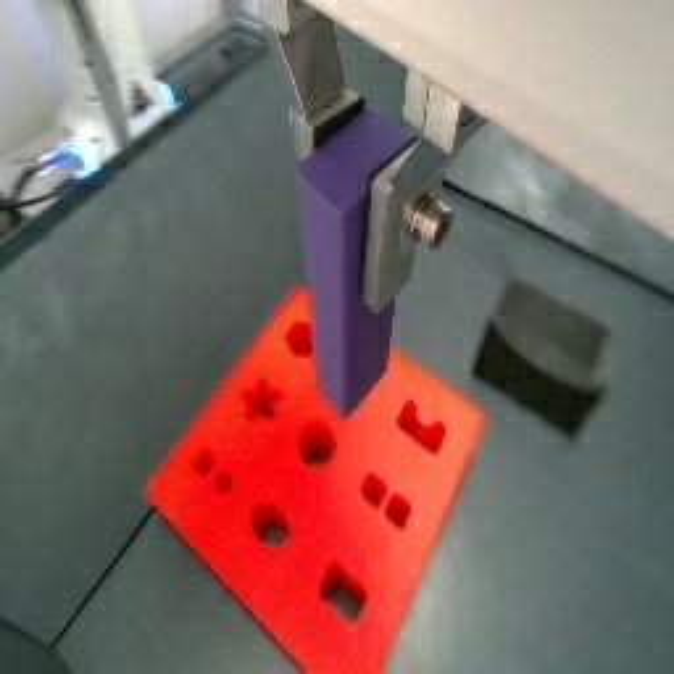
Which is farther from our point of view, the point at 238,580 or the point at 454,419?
the point at 454,419

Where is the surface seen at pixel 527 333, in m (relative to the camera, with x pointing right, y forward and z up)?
(0.242, 0.500, 0.006)

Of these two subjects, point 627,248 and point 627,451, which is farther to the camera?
point 627,248

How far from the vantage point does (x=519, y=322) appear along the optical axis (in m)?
0.504

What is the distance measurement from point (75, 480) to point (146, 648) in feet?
0.420

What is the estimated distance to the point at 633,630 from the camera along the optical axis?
1.167 feet

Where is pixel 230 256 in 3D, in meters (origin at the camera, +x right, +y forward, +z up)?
(-0.112, 0.469, 0.071)

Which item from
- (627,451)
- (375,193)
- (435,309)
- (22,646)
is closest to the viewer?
(375,193)

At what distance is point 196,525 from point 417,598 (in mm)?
203

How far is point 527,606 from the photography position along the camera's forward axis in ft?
1.198

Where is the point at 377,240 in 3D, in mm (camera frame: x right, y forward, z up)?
(14, 120, 22)

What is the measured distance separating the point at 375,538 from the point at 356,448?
6.4cm

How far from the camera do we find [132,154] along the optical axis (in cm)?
41.4

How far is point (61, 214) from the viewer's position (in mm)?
373

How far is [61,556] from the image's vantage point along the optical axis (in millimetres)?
360

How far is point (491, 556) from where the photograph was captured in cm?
38.6

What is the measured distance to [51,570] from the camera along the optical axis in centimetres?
35.4

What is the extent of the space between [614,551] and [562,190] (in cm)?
36.3

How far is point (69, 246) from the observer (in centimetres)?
37.2

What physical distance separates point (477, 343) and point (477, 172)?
22.8 centimetres

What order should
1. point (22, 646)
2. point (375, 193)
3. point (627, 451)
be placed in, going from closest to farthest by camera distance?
point (375, 193), point (22, 646), point (627, 451)

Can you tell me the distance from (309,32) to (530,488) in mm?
408

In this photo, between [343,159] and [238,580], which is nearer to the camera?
[343,159]
